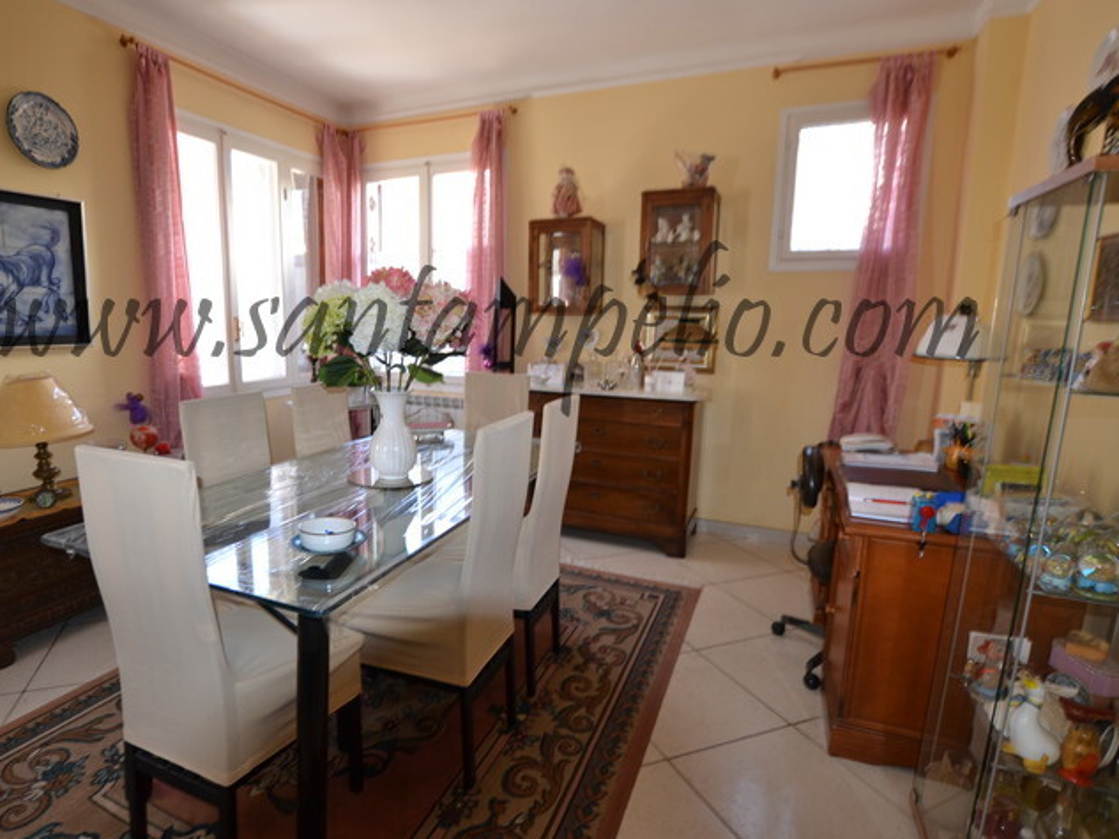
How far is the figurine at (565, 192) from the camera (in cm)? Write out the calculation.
Edges: (567, 166), (566, 217)
True span ~ 31.3 cm
Span in pixels = sqrt((567 - 566)**2 + (217 - 166)**2) = 51 px
Focal length ~ 570 px
Distance = focal length * true span / span in pixels = 570 * 31.3 / 51 = 349.8 cm
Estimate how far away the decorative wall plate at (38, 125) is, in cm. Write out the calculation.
Edges: (42, 92), (42, 168)
True span ~ 34.4 cm
Span in pixels = 168 - 92 = 76 px
Distance = focal length * true span / span in pixels = 570 * 34.4 / 76 = 258.0 cm
